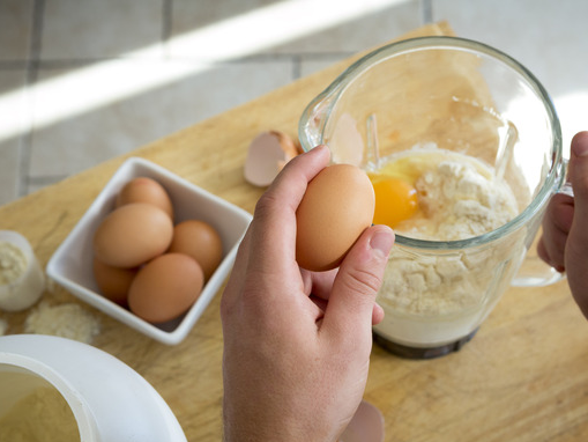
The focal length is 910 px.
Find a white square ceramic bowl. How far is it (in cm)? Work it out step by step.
Location: (185, 208)
Endpoints: (56, 280), (243, 211)
Size in the image = √((243 − 56)² + (280 − 211)²) = 199 px
True size ≈ 13.3 cm
Distance from the camera = focal length × true size ÷ size in the image = 910 × 13.3 ÷ 199 = 60.8 cm
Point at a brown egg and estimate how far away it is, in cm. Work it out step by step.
Location: (333, 215)
Endpoints: (307, 269), (355, 167)
Size in the image = √((355 − 307)² + (269 − 167)²) = 113 px
True size ≈ 5.8 cm
Distance from the camera = focal length × true size ÷ size in the image = 910 × 5.8 ÷ 113 = 46.7 cm
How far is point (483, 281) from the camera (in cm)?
52.8
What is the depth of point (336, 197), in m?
0.469
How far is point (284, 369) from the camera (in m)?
0.443
